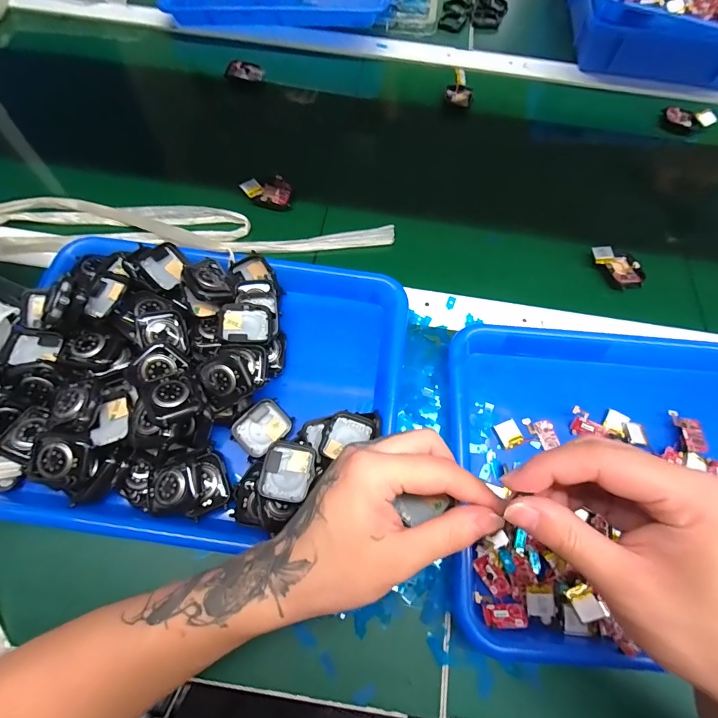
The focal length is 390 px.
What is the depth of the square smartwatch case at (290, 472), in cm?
29.2
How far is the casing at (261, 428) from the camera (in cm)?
32.4
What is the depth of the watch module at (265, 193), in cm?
43.9
